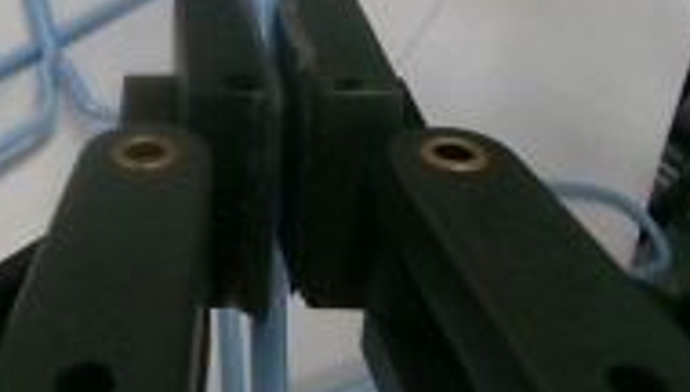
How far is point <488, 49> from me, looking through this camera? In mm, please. Roughly 320 mm from the viewpoint.
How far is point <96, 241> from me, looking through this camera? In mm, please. Roughly 66 mm from the viewpoint.
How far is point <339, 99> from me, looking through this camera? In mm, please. Roughly 88 mm from the viewpoint.
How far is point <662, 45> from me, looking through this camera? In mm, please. Roughly 372 mm from the viewpoint.
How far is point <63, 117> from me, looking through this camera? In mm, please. Roughly 222 mm from the viewpoint.
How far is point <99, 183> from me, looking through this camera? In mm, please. Roughly 73 mm from the viewpoint.
